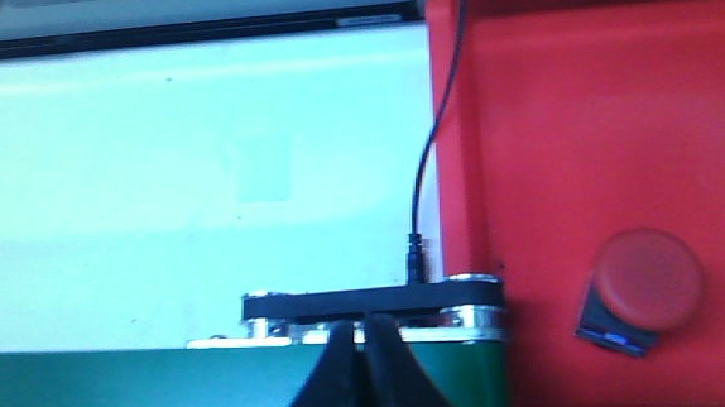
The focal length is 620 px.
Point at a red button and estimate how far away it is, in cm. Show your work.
Location: (648, 276)
Edges: (633, 325), (663, 233)
Span in the image = sqrt((663 - 633)**2 + (325 - 233)**2) = 97 px
Actual span ~ 3.6 cm
Depth = focal length * actual span / span in the image = 620 * 3.6 / 97 = 23.0 cm
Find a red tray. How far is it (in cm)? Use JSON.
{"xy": [606, 113], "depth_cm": 33.2}
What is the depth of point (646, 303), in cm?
22.3
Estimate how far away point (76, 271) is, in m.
0.35
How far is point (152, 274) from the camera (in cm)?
34.3
